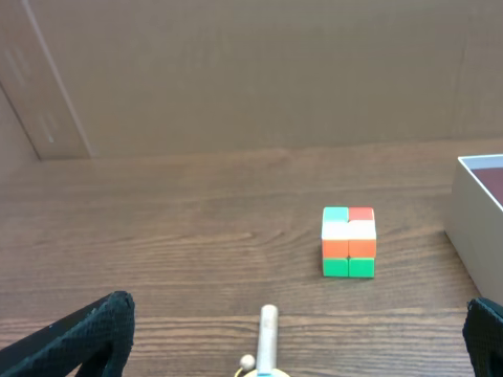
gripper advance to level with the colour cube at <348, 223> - 0.204 meters
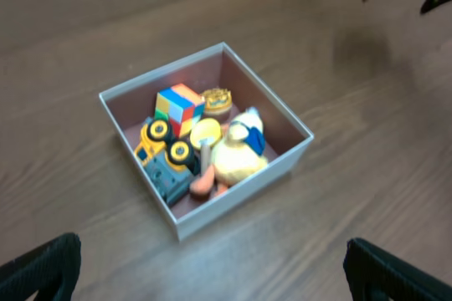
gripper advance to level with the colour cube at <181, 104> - 0.288 meters
